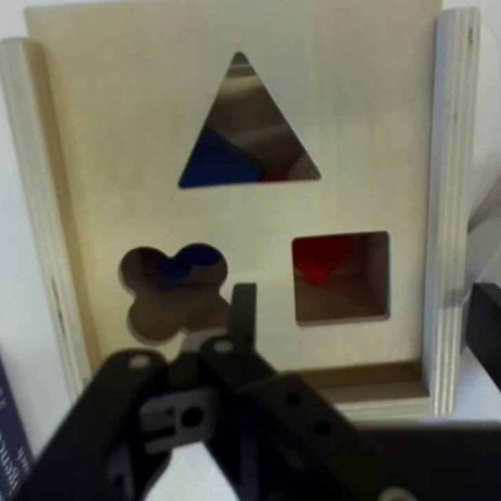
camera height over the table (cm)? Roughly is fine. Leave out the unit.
29
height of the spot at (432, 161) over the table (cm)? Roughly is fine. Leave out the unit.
12
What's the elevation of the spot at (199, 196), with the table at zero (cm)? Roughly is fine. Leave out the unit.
12
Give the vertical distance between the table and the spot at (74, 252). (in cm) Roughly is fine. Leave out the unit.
13
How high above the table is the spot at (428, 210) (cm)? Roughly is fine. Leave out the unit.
12
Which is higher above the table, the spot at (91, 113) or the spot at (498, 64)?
spot at (91, 113)
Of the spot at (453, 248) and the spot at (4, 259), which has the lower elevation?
spot at (4, 259)
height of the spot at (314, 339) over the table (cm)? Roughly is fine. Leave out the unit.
12
